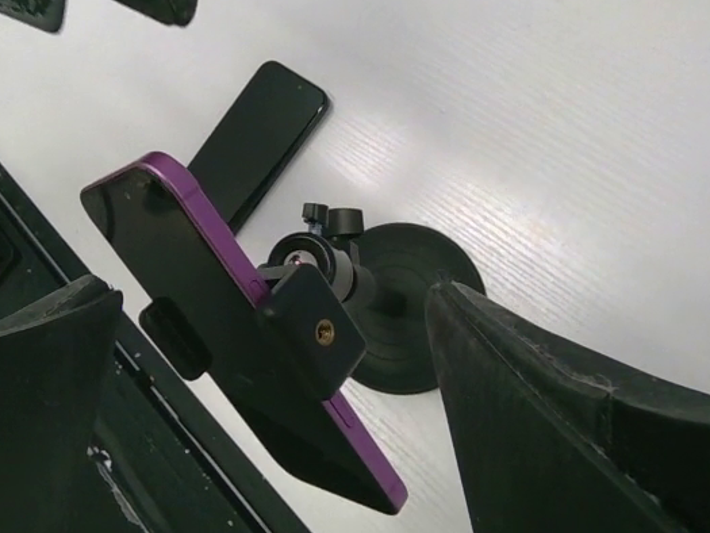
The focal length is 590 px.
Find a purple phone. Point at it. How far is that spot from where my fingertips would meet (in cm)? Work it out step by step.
Where the fingertips would meet: at (271, 284), depth ≈ 14.9 cm
Purple phone: at (148, 207), depth ≈ 17.5 cm
Forward = object depth - fingertip depth = 17.5 - 14.9 = 2.6 cm
Right of the fingertips ≈ -3.7 cm
Down from the fingertips ≈ -2.0 cm
Distance = √(forward² + right² + down²) = √(2.6² + (-3.7)² + (-2.0)²) = 4.9 cm
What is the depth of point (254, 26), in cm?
49.3
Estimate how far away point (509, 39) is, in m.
0.408
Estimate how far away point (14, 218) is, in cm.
54.4
